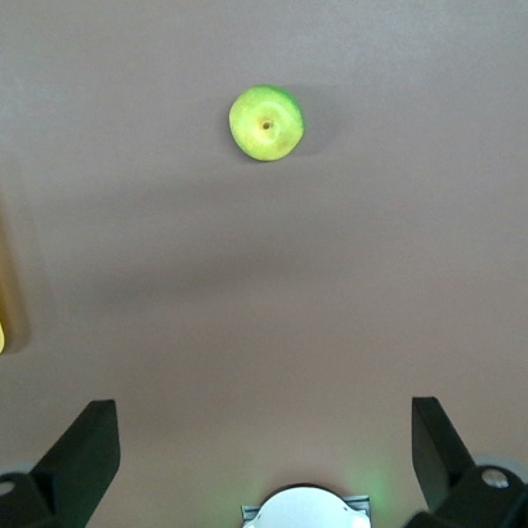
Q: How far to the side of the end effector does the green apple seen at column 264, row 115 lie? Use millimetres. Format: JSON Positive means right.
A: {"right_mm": -20}
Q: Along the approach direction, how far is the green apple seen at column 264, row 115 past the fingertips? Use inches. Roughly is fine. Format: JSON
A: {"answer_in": 15}
